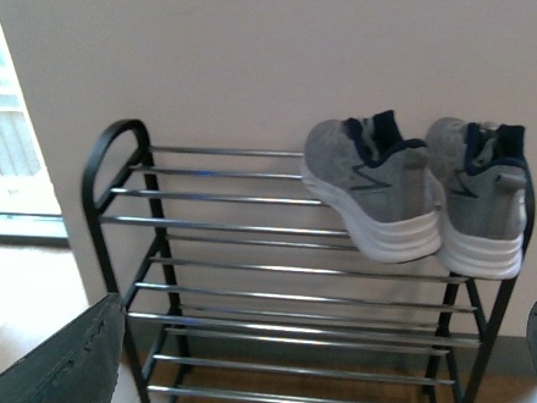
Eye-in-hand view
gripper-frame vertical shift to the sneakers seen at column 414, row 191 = 13.0 centimetres down
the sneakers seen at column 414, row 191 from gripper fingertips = 33.3 centimetres
